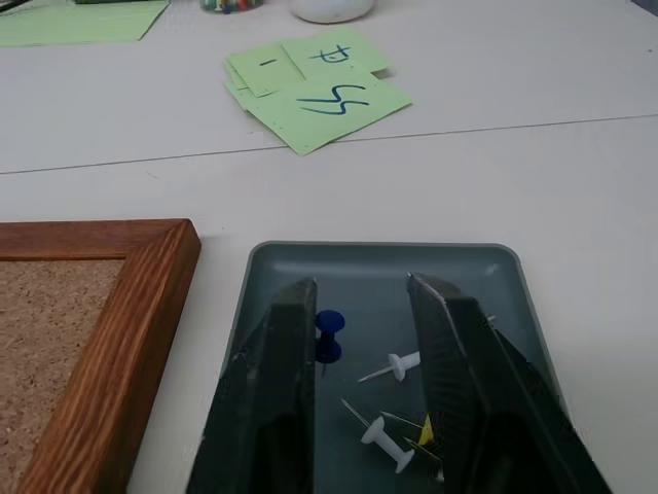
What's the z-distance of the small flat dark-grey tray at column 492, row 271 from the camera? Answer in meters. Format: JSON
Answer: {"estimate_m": 0.157}
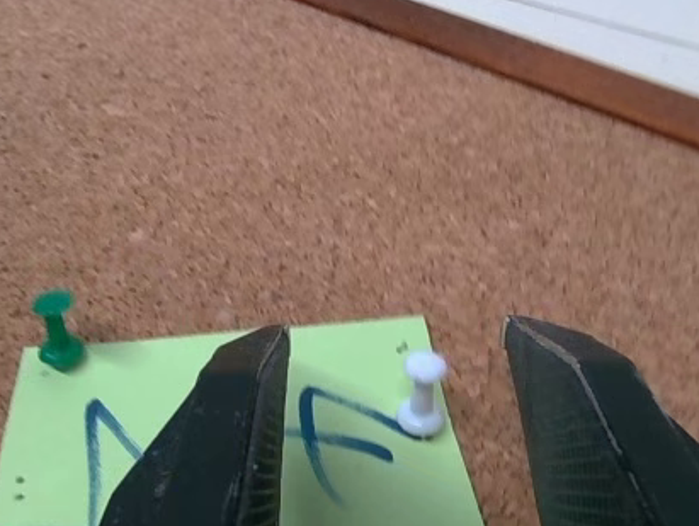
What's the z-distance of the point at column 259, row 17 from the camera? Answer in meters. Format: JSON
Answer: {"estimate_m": 0.200}
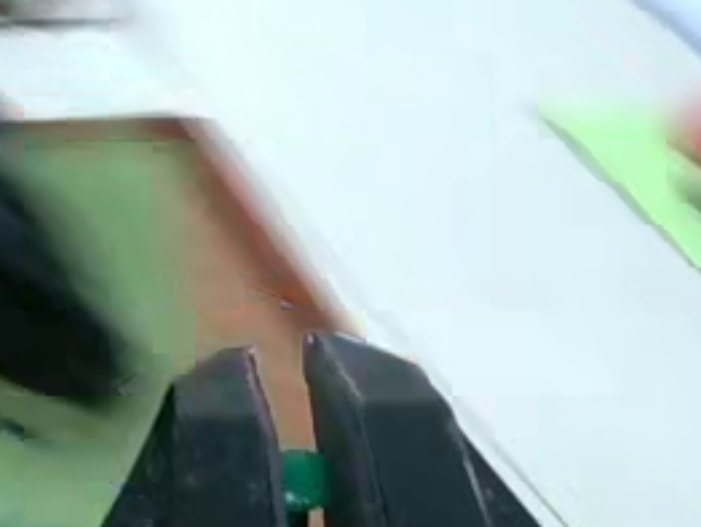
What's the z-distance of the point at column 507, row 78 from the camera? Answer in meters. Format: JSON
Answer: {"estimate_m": 0.553}
